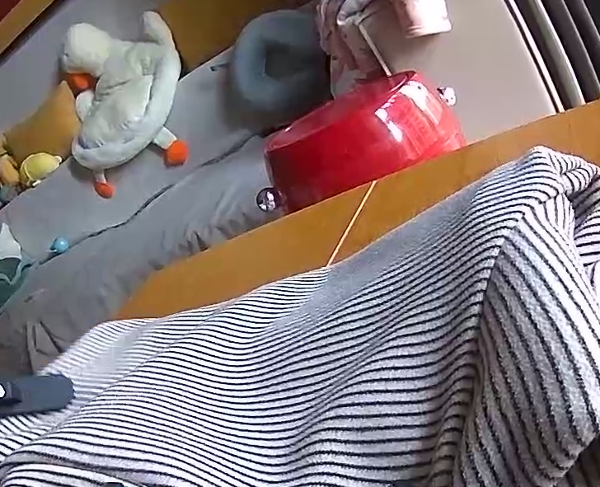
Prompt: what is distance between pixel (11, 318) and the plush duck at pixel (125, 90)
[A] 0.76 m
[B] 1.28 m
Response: [A]

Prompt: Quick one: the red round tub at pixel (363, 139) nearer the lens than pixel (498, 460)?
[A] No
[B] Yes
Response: [A]

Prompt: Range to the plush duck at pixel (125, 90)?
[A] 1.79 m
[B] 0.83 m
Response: [A]

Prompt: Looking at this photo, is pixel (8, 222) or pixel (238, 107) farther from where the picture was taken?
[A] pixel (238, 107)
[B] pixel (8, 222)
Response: [B]

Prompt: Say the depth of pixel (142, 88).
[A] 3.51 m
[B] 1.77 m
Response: [B]

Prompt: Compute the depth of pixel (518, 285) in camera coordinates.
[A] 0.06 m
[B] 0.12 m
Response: [B]

